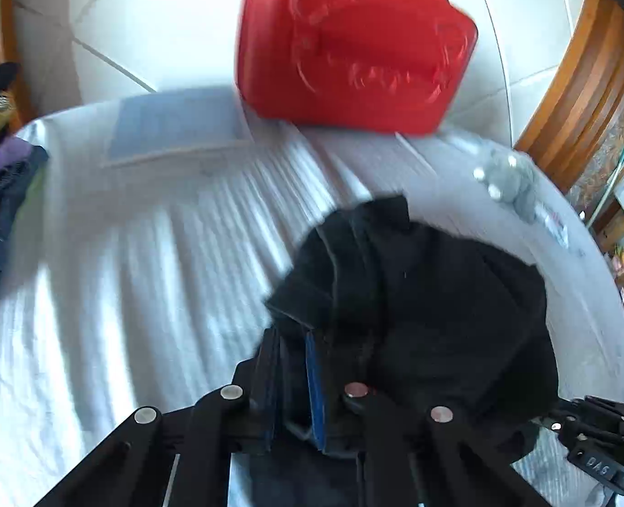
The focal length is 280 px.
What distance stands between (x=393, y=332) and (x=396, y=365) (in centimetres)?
1.9

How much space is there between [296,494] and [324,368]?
0.265 feet

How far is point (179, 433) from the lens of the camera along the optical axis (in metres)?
0.06

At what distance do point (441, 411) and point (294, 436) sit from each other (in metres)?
0.08

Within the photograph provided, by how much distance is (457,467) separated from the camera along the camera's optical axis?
44 mm

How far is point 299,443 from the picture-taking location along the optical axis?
0.11 metres

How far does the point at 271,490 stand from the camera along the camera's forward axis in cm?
10.0

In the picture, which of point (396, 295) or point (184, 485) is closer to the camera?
point (184, 485)

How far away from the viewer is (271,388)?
0.08 meters

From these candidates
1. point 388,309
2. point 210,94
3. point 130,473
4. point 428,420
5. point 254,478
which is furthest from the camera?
point 210,94

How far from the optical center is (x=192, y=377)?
132 millimetres

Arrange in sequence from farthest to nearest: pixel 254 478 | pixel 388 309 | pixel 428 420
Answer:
pixel 388 309, pixel 254 478, pixel 428 420

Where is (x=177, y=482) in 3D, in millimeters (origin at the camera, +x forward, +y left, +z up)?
(38, 27, -47)

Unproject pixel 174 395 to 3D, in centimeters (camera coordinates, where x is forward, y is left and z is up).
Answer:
(12.4, 7.2, -7.6)

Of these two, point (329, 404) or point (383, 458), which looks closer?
point (383, 458)

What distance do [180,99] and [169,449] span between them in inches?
15.11

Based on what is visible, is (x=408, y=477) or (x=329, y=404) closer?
(x=408, y=477)

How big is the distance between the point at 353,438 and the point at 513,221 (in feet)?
1.26

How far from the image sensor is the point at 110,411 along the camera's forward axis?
0.343 feet

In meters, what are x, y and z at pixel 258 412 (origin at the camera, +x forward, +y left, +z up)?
(0.069, 0.014, -0.045)

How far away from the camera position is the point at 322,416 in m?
0.07

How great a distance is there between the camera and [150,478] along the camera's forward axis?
41mm
